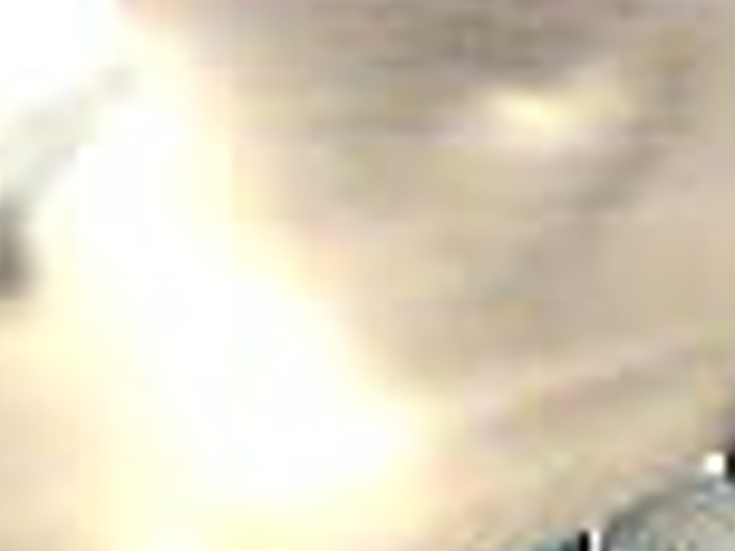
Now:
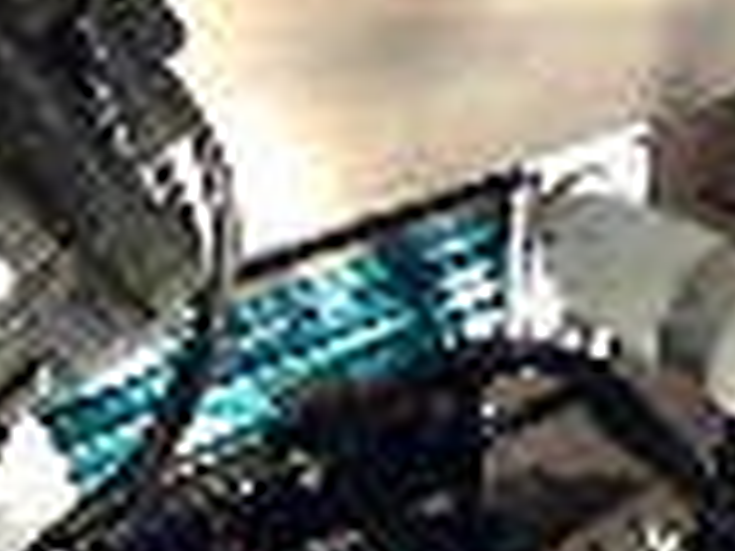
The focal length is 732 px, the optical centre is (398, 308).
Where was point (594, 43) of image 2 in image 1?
[709, 376]
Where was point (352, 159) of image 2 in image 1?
[478, 534]
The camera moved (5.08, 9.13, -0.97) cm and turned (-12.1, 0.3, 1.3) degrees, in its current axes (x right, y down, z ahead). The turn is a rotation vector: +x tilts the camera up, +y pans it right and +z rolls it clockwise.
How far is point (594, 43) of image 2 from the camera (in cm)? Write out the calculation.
Same point in image 1: (709, 376)
Lens distortion: too large to triangulate
Depth by eye ≈ 35.0 cm
